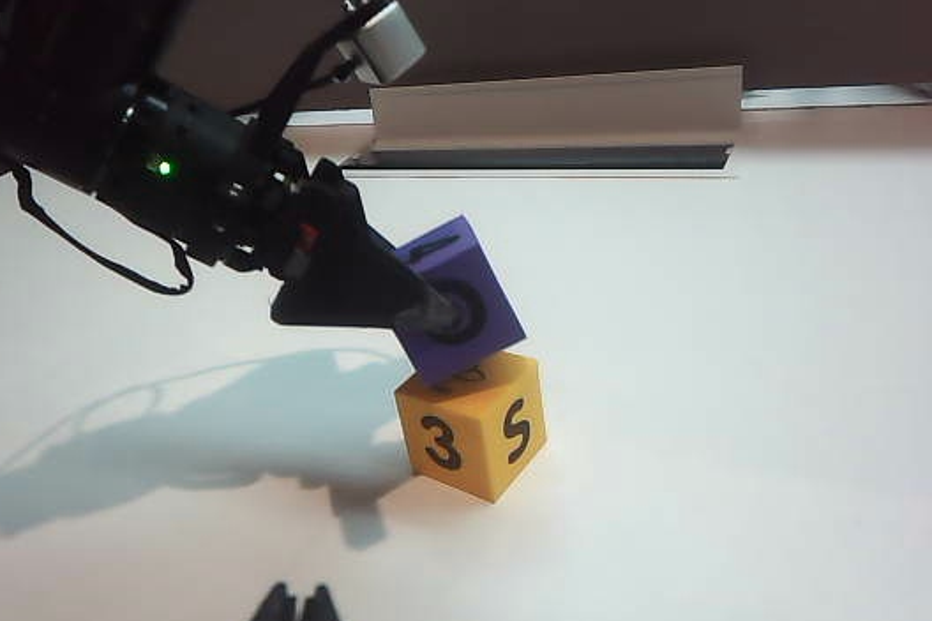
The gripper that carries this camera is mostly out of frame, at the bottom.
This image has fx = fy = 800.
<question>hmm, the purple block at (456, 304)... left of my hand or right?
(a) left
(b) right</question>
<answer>b</answer>
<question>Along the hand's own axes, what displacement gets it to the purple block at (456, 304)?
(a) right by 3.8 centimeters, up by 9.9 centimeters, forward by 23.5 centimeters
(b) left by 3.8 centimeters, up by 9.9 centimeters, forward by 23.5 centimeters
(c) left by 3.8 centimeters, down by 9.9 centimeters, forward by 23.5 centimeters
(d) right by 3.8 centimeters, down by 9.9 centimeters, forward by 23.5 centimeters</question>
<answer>d</answer>
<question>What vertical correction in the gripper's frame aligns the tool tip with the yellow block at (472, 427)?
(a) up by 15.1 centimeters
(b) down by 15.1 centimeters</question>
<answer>b</answer>
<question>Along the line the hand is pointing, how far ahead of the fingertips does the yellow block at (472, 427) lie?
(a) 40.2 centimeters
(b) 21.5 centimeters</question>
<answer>b</answer>
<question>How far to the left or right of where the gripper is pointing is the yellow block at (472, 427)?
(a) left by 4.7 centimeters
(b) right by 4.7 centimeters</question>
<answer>b</answer>
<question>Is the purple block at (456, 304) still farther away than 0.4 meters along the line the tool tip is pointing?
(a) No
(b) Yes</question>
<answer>a</answer>
